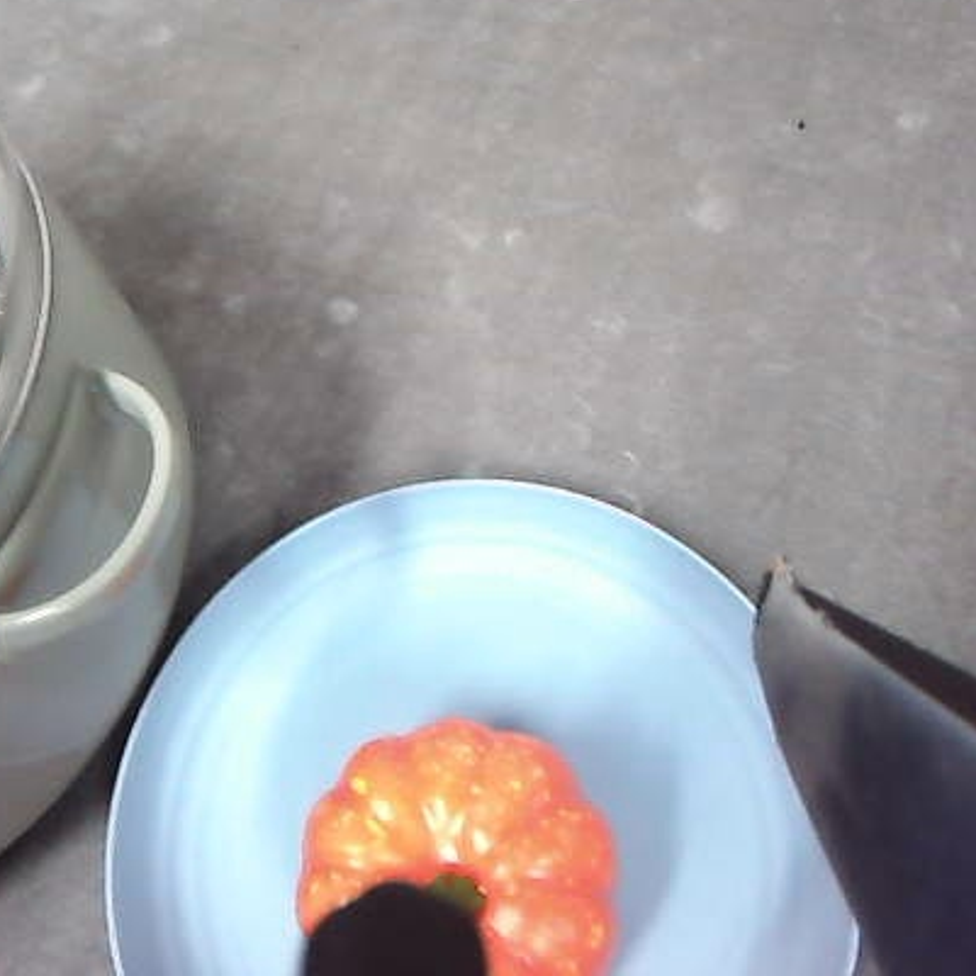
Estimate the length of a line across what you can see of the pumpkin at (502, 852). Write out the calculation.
Actual size ≈ 7.4 cm
Edge pixels: (314, 808), (617, 880)
Size in the image = √((617 - 314)² + (880 - 808)²) = 311 px
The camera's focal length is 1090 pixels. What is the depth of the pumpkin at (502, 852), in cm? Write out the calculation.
Distance from the camera = focal length × actual size / size in the image = 1090 × 7.4 / 311 = 25.9 cm
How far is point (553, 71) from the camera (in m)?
0.470
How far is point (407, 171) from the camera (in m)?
0.453
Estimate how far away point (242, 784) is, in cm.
33.0
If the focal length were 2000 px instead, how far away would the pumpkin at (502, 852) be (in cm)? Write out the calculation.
Distance from the camera = focal length × actual size / size in the image = 2000 × 7.4 / 311 = 47.6 cm
